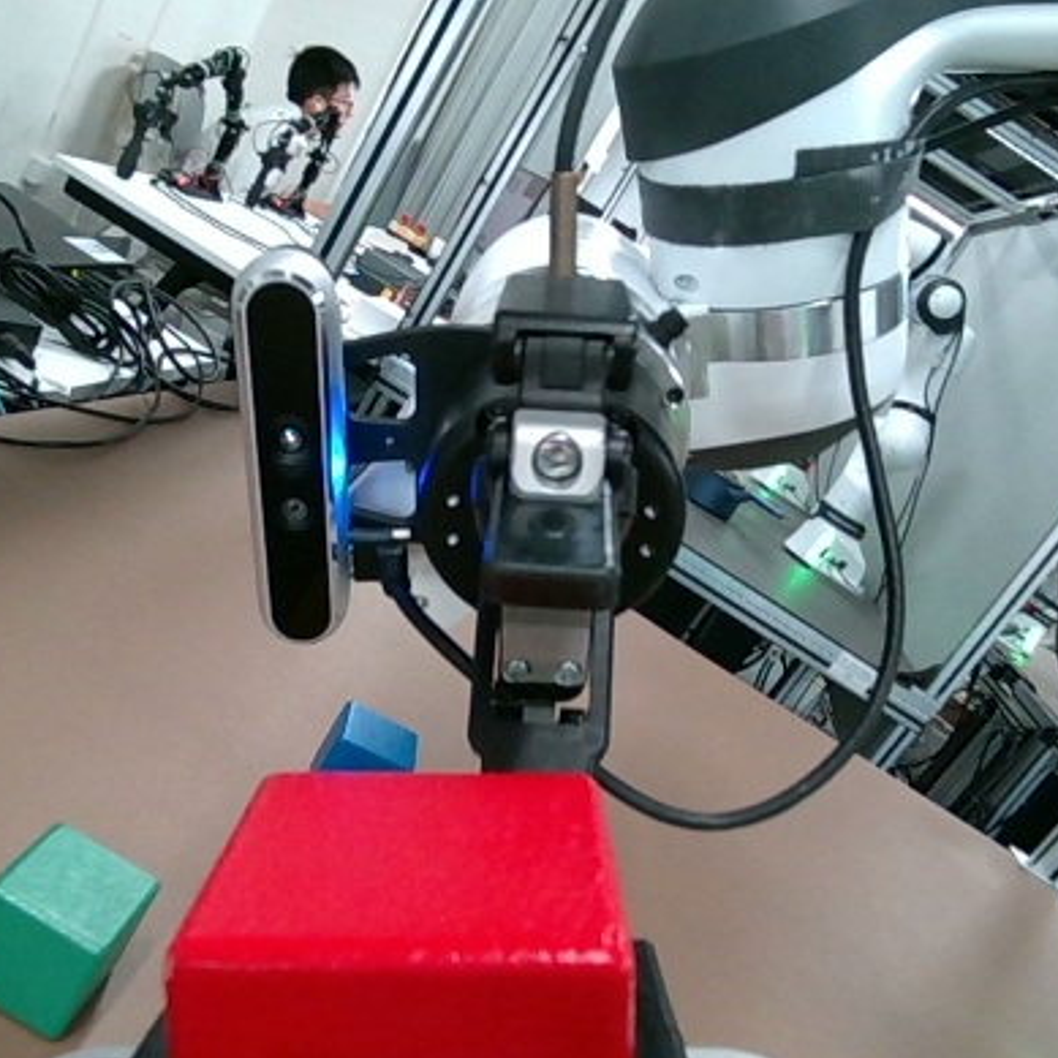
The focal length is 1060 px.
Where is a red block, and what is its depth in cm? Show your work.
Location: (403, 958)
Opposite edges: (169, 1004), (632, 1004)
Size in pixels = 632 − 169 = 463 px
Real size ≈ 4.7 cm
Distance from the camera = focal length × real size ÷ size in pixels = 1060 × 4.7 ÷ 463 = 10.8 cm
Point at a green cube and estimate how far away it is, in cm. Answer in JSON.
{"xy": [53, 926], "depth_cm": 38.5}
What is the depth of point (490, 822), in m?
0.130
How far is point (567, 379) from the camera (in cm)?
29.3
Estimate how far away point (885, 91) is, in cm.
36.6
